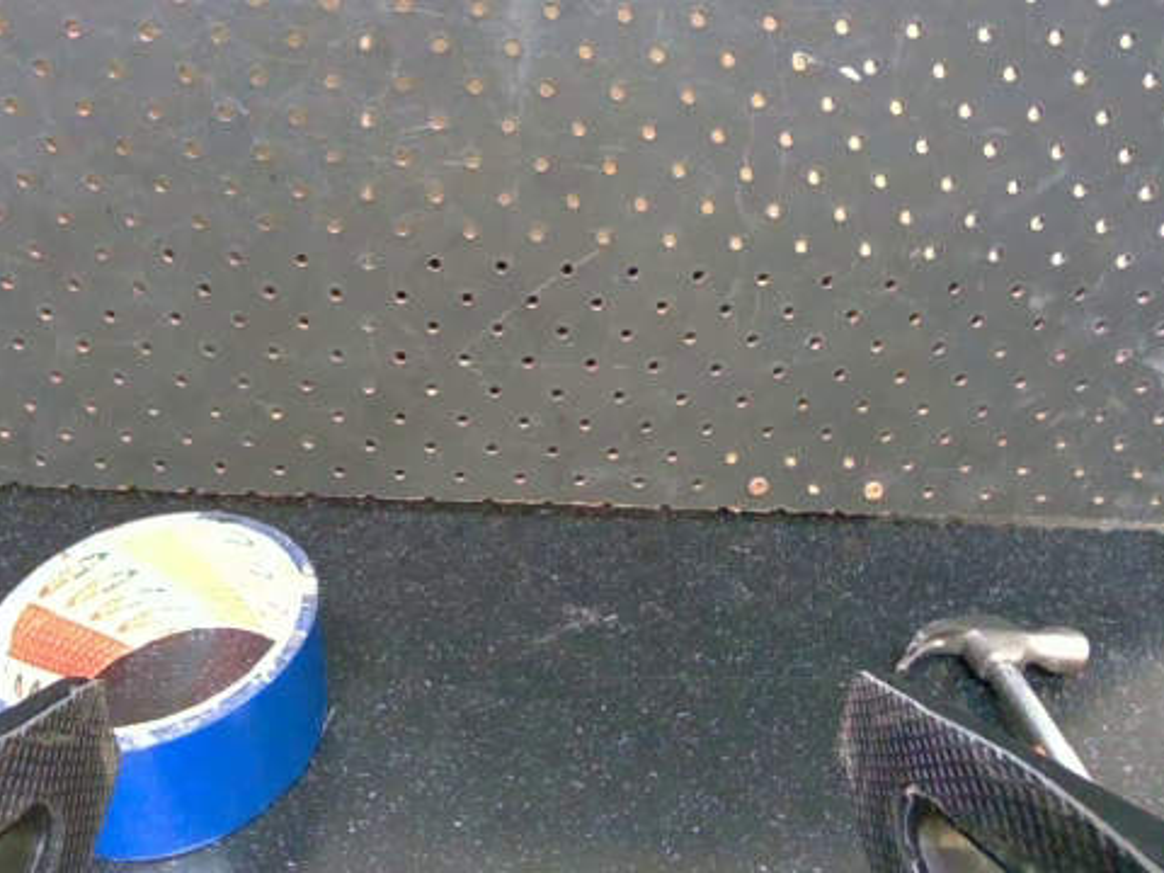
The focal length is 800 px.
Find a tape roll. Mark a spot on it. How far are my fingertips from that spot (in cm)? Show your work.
Where the fingertips would meet: pixel (480, 688), depth: about 9.9 cm
Tape roll: pixel (168, 609), depth: about 27.1 cm
Ahead = object depth - fingertip depth = 27.1 - 9.9 = 17.2 cm
Right of the fingertips: about -10.6 cm
Down from the fingertips: about 2.6 cm
Straight-line distance = sqrt(ahead^2 + right^2 + down^2) = sqrt(17.2^2 + (-10.6)^2 + 2.6^2) = 20.4 cm
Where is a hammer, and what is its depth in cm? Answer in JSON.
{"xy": [997, 646], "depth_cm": 27.1}
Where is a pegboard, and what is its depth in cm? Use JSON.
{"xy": [755, 255], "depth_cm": 30.4}
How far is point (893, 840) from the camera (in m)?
0.09
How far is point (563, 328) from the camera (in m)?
0.32
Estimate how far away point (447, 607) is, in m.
0.30
